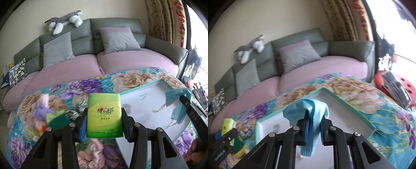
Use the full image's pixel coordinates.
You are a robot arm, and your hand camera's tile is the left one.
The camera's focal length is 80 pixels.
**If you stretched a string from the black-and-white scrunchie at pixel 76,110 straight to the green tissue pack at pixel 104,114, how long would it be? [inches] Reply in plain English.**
The black-and-white scrunchie at pixel 76,110 and the green tissue pack at pixel 104,114 are 6.2 inches apart.

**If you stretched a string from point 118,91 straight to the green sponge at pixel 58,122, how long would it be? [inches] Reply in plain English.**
Point 118,91 and the green sponge at pixel 58,122 are 9.6 inches apart.

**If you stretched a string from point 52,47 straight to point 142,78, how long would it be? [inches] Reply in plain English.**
Point 52,47 and point 142,78 are 36.9 inches apart.

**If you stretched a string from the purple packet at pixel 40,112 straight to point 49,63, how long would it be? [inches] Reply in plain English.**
The purple packet at pixel 40,112 and point 49,63 are 27.0 inches apart.

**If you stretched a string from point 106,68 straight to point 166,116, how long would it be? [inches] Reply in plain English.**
Point 106,68 and point 166,116 are 17.8 inches apart.

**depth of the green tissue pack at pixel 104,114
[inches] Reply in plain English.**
From the viewpoint of this photo, the green tissue pack at pixel 104,114 is 3.9 inches away.

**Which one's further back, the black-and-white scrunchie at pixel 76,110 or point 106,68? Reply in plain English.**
Comparing point 106,68 and the black-and-white scrunchie at pixel 76,110, the more distant object is point 106,68.

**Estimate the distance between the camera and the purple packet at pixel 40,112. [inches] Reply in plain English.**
The estimated depth of the purple packet at pixel 40,112 from the camera is 8.2 inches.

